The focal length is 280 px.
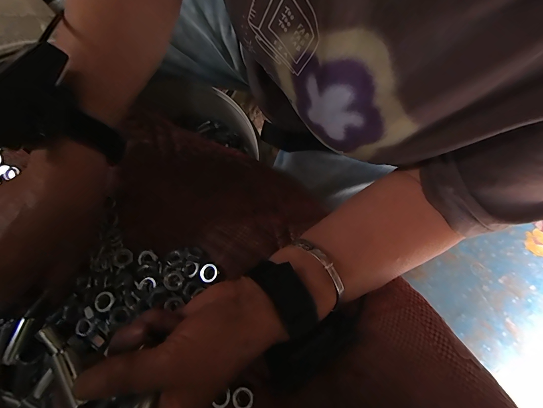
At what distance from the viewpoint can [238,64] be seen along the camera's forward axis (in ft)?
1.42

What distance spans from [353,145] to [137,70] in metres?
0.20

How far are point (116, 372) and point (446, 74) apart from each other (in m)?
0.26

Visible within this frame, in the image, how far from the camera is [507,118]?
166 millimetres

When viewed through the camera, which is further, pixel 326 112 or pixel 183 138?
pixel 183 138

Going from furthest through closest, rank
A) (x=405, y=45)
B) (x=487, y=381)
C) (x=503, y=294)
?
(x=503, y=294)
(x=487, y=381)
(x=405, y=45)

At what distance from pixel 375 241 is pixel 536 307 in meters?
0.78

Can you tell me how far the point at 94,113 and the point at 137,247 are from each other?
114 millimetres

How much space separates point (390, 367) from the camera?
0.20m

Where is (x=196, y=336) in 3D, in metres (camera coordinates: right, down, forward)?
(-0.045, 0.079, 0.168)

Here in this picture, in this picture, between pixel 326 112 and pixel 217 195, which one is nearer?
pixel 326 112

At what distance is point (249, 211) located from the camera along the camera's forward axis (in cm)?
28.2

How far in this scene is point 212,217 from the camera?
268mm

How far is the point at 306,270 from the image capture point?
0.687 ft

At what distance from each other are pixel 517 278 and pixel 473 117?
0.79m

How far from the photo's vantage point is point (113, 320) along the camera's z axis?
220 mm

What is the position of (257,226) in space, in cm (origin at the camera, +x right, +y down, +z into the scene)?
(-1.4, 2.2, 27.3)

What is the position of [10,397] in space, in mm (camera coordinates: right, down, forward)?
(-199, 148, 216)

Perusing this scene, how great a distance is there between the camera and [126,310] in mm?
227

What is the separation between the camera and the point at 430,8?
0.16 metres

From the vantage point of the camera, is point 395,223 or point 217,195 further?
point 217,195

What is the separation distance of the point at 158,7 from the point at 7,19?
19.7cm

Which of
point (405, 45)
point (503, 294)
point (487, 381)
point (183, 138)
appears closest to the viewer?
point (405, 45)
